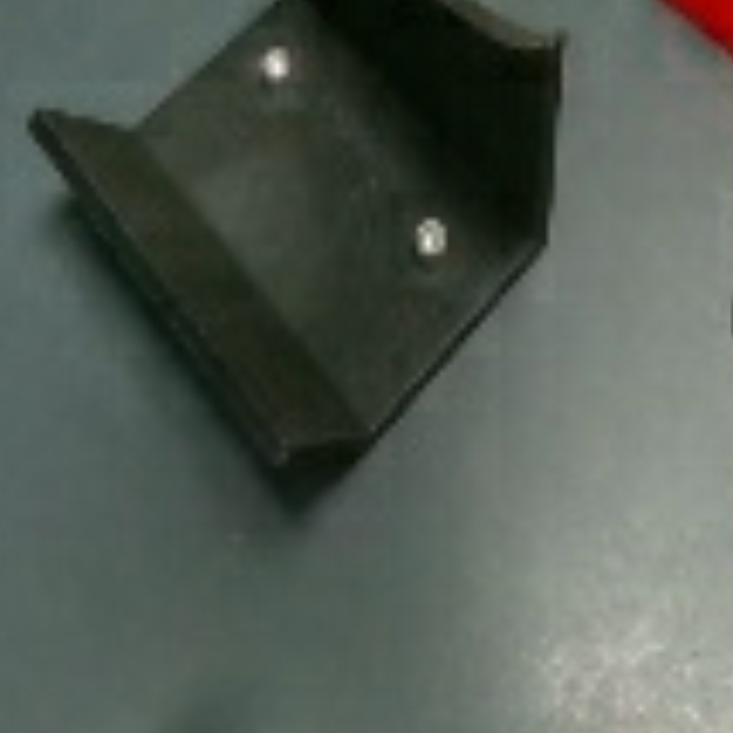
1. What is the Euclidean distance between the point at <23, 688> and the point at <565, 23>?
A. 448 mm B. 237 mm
B
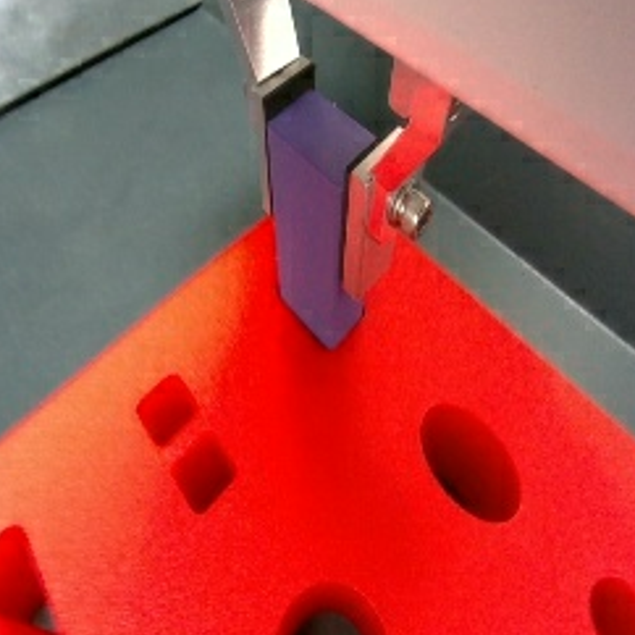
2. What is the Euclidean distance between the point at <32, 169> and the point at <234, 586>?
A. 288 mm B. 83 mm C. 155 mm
A
